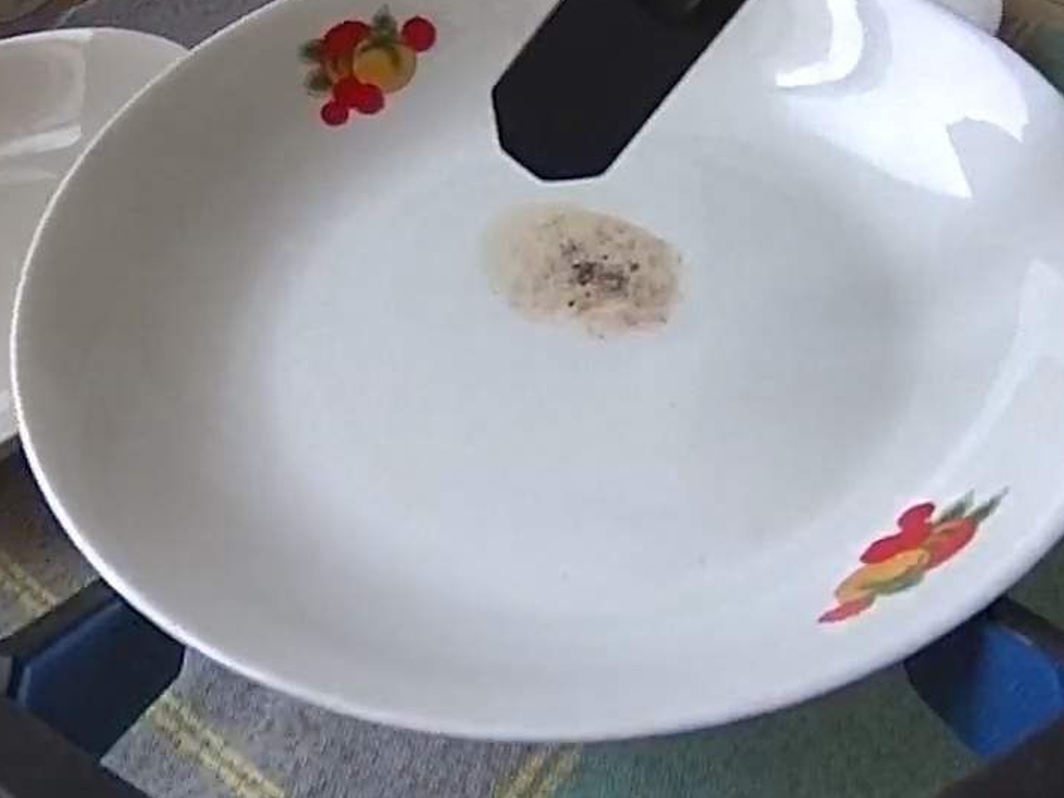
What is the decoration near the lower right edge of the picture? It is a fruit design in red, yellow and green.
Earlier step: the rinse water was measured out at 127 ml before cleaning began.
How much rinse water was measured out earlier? 127 ml
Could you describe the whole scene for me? A shiny white plate with colourful fruit designs on its rim fills most of the view, with a brownish, dark-speckled stain near its middle. A black bar reaches in from the top, and black and blue gripper parts show at the lower corners. Patterned fabric with yellowish stripes lies underneath, and part of another white dish shows at the left.
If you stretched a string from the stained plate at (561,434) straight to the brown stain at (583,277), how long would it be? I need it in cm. 3.4 cm
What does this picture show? It shows a white plate with a speckled brown mark on it, seen close up with parts of a gripper around it.
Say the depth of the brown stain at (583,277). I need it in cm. 18.7 cm
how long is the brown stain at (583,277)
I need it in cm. 3.4 cm
